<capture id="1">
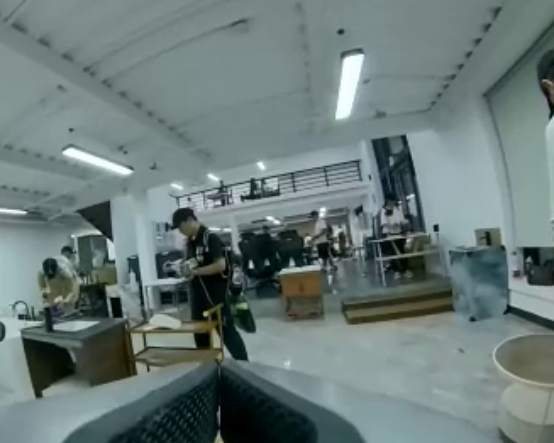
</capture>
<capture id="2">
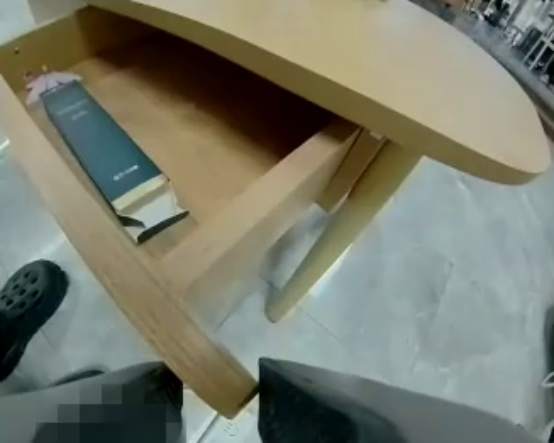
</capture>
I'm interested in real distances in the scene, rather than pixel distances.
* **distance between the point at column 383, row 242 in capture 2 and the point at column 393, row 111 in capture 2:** 2.0 ft
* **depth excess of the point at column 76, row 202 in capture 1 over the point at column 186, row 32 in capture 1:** 7.9 ft
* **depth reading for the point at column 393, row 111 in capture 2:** 0.4 ft
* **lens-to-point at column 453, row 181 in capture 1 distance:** 11.7 ft
